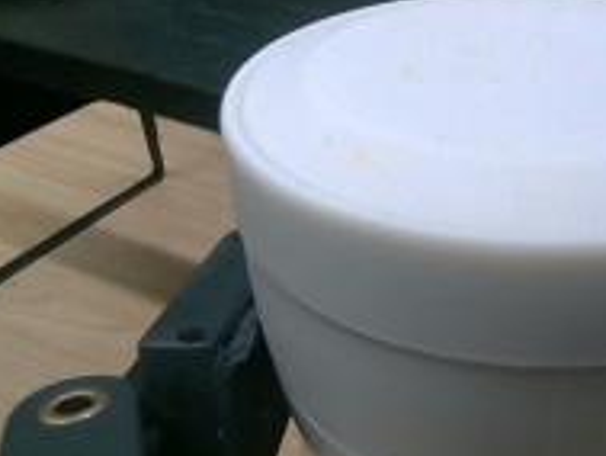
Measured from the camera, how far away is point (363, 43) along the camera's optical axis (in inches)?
2.99

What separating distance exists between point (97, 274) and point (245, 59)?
237 millimetres

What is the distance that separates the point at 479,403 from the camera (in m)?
0.056

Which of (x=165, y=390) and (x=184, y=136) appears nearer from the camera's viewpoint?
(x=165, y=390)

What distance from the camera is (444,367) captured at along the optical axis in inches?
2.16

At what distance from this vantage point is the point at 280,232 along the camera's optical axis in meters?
0.060

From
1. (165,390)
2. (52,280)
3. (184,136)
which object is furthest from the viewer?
(184,136)

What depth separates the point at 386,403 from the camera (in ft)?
0.198

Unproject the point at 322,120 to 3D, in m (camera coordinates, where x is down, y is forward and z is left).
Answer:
(-0.010, 0.064, -0.002)

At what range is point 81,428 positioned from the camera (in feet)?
0.218

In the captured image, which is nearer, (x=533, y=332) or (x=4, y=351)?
(x=533, y=332)

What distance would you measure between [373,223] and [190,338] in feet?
0.097

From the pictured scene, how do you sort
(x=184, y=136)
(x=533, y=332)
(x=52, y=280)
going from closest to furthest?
(x=533, y=332)
(x=52, y=280)
(x=184, y=136)

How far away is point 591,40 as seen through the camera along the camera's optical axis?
0.072 metres

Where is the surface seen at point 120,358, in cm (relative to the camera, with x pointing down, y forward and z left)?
(6.7, 38.4, 9.1)

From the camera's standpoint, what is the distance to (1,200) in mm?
518

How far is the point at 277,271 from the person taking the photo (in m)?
0.063

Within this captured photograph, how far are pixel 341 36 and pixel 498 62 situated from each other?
0.018m

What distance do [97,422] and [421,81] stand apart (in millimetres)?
44

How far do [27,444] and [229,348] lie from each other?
0.065 feet

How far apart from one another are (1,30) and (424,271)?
26.7cm

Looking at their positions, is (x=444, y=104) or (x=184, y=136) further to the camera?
(x=184, y=136)

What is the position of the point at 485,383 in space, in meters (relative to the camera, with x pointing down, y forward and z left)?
(0.012, 0.054, -0.015)
